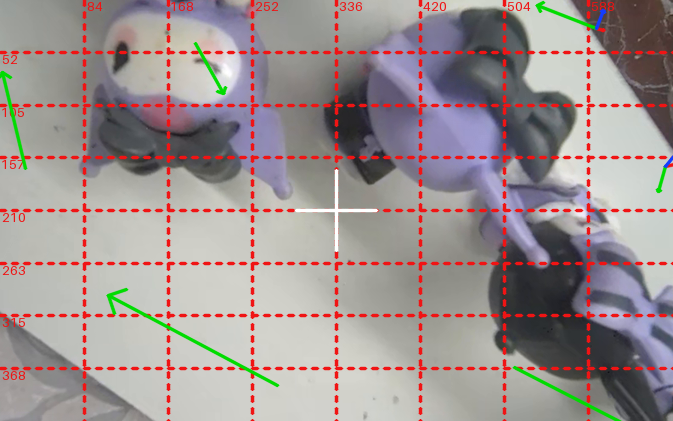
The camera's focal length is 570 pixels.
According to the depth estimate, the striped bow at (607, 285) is eleven centimetres from the camera.
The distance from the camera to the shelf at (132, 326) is twenty centimetres.
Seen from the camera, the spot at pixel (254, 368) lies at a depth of twenty centimetres.
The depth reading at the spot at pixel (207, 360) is twenty centimetres.
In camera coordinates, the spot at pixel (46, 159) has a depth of seventeen centimetres.
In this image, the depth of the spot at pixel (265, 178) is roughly fourteen centimetres.
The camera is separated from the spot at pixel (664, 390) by eighteen centimetres.
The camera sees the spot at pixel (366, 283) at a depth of eighteen centimetres.
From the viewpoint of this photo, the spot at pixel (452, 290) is eighteen centimetres away.
